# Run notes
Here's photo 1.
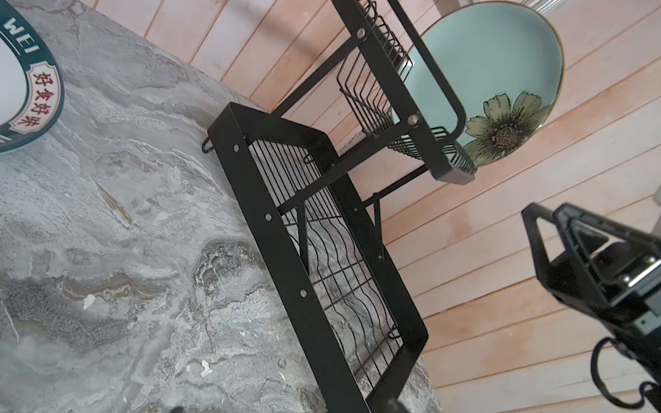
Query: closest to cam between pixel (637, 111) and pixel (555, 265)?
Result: Pixel (555, 265).
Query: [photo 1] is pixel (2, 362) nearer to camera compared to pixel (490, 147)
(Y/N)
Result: Y.
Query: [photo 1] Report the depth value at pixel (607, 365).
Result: 0.597 meters.
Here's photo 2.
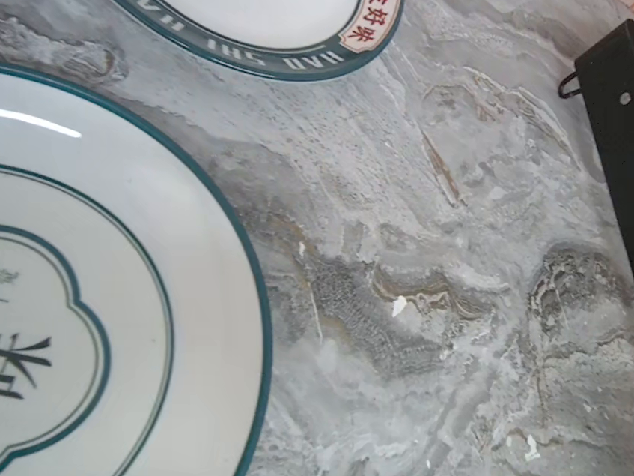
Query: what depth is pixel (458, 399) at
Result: 0.276 meters.
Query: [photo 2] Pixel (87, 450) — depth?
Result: 0.208 meters.
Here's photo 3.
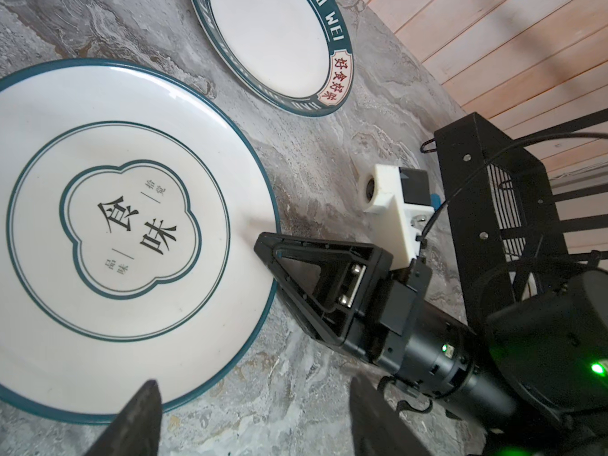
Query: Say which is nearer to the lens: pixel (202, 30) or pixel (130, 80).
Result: Pixel (130, 80).
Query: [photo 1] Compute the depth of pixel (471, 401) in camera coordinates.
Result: 0.679 meters.
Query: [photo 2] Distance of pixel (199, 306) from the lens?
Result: 0.237 meters.
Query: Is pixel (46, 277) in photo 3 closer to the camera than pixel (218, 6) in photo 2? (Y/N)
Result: Y.
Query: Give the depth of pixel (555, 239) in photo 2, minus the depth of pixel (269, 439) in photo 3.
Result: 0.125 meters.
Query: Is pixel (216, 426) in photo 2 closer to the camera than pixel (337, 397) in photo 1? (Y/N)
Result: Y.
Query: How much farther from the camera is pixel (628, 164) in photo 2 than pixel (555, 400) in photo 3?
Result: 0.153 meters.
